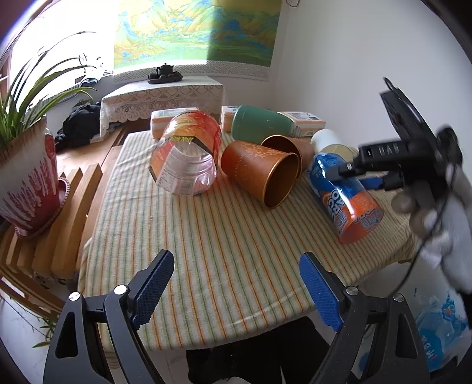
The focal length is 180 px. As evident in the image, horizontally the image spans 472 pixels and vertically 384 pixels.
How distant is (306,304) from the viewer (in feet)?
0.503

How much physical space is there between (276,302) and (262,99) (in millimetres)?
2072

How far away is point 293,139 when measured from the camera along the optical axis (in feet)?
0.829

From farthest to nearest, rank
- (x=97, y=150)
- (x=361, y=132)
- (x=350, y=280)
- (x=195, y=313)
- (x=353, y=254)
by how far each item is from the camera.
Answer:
(x=97, y=150) > (x=361, y=132) > (x=353, y=254) > (x=350, y=280) > (x=195, y=313)

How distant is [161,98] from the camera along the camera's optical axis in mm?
916

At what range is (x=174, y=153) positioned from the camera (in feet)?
0.642

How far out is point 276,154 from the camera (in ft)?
0.686

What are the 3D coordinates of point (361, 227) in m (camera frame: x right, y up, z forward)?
(0.147, -0.032, 0.175)

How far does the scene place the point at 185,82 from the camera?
40.98 inches

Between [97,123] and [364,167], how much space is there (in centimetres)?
156.8

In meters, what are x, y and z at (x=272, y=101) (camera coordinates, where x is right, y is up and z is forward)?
(0.404, 1.120, 1.804)

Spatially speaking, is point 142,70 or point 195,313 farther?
point 142,70

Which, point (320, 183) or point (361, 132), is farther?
point (361, 132)

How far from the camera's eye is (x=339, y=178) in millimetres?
193

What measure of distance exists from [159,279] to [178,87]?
1.133m

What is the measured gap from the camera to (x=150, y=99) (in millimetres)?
898

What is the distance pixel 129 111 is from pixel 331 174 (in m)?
1.184
